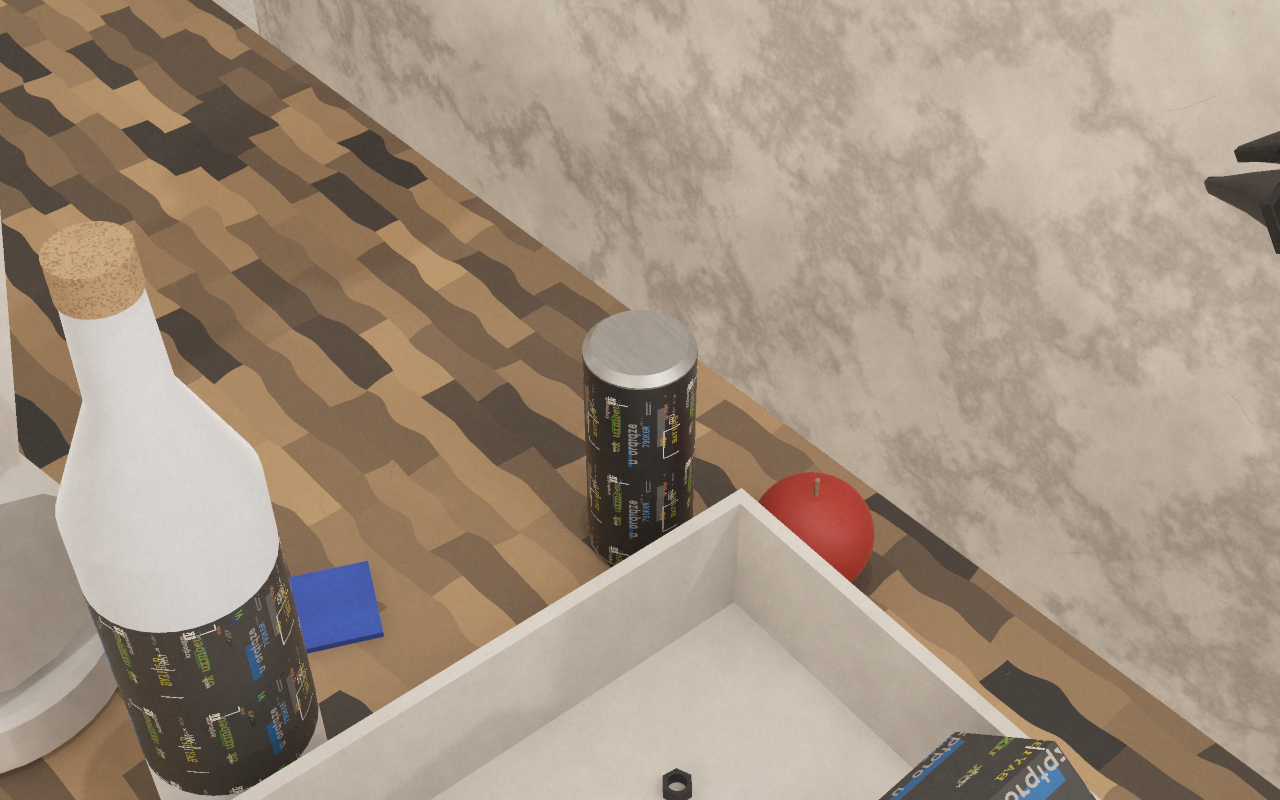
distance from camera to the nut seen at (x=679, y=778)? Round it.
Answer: 0.72 m
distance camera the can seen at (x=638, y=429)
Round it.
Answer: 0.74 m
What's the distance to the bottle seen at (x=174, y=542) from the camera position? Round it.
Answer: 0.58 m
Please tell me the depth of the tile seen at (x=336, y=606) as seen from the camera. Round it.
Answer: 0.80 m
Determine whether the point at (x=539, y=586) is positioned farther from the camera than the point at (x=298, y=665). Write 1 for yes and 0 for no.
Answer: 1
